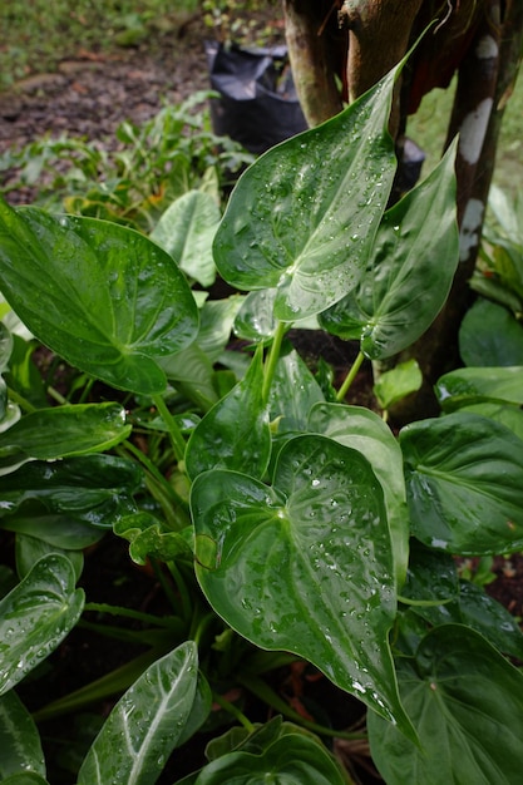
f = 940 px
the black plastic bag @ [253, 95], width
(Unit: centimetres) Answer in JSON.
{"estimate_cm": 28.0}
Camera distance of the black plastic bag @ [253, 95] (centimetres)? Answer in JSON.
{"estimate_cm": 226.9}
